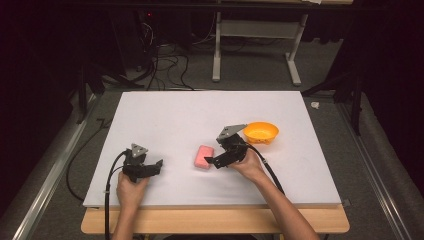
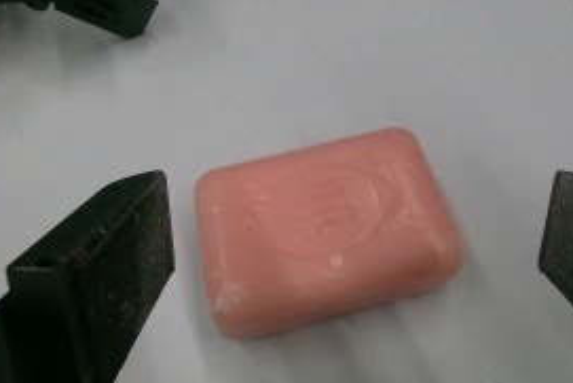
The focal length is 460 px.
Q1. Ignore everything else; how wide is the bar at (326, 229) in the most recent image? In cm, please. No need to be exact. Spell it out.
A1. Five centimetres

